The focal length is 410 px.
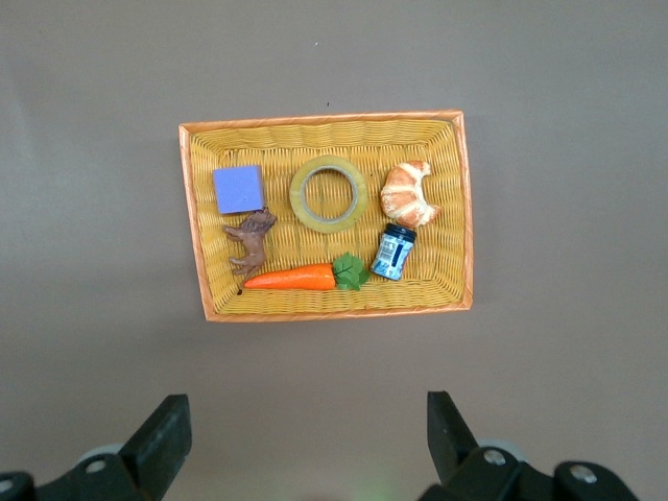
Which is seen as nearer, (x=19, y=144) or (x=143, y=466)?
(x=143, y=466)

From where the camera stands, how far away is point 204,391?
668 millimetres

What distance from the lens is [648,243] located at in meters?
0.644

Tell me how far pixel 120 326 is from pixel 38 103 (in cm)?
36.1

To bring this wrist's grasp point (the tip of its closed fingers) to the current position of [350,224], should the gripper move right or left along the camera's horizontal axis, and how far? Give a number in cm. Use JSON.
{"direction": "right", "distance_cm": 3.2}

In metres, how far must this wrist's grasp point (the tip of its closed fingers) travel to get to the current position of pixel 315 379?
0.527

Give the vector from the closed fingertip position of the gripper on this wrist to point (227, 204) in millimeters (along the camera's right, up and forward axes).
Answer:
(-140, 126, 394)

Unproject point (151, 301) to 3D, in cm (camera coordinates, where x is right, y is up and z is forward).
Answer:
(-29.7, -7.9, 64.7)

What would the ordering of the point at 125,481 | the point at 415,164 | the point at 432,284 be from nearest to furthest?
the point at 125,481 → the point at 415,164 → the point at 432,284

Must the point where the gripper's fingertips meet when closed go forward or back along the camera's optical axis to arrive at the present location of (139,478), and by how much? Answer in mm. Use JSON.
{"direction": "back", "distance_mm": 52}

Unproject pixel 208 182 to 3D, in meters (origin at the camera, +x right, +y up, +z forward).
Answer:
(-0.186, 0.102, 0.586)

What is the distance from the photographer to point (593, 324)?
66.1cm

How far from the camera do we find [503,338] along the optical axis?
663 millimetres

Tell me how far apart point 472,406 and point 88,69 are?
0.807 meters

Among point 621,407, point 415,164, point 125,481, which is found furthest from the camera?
point 621,407

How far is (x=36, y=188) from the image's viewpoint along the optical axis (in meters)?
0.620

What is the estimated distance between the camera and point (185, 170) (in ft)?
1.799

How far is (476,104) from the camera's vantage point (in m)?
0.611

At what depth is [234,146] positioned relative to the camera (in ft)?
1.943

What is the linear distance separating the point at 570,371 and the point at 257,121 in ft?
2.091

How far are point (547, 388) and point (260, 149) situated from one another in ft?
2.005

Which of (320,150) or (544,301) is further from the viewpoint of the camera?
(544,301)

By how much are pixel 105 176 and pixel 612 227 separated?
801 millimetres

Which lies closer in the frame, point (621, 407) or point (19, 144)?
point (19, 144)

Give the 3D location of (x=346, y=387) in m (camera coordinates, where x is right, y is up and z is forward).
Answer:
(0.016, -0.225, 0.670)

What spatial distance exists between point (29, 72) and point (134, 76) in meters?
0.154

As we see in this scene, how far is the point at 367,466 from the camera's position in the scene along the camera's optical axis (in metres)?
0.689
